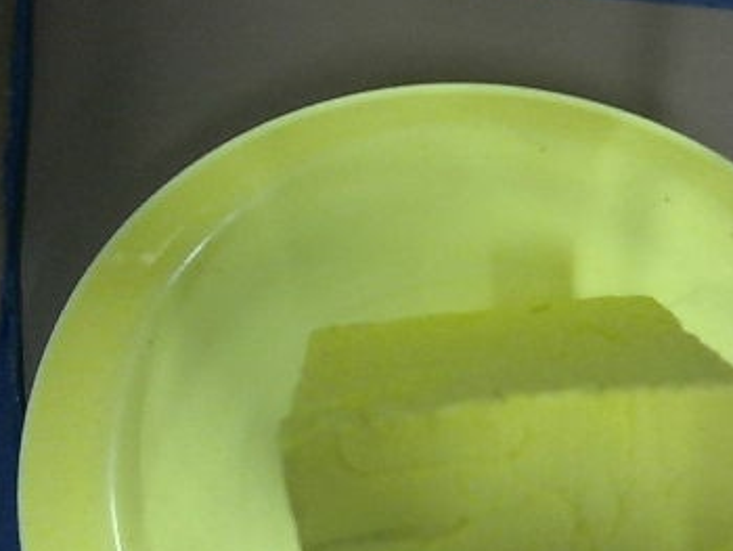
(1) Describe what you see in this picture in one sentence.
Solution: A pale yellow-green block sits on a round yellow-green plate, which rests on a dull grey surface with bits of blue at its edges.
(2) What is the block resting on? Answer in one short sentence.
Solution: The block is on a round plate.
(3) Camera-to-yellow plate at (187, 399) range? Roughly is fine.
Solution: I'd estimate 9 inches.
(4) Find the real distance, not the image one, between point (323, 277) and point (386, 34). Roughly is fine.
Solution: Approximately 2 inches.
(5) How far away does point (170, 145) sit from the point where this was shot? Roughly is fine.
Solution: Its depth is about 9 inches.
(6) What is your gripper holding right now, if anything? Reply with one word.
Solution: Nothing
(7) Along the viewing direction, how far away is point (386, 34)? Roughly is fine.
Solution: Somewhere near 8 inches.
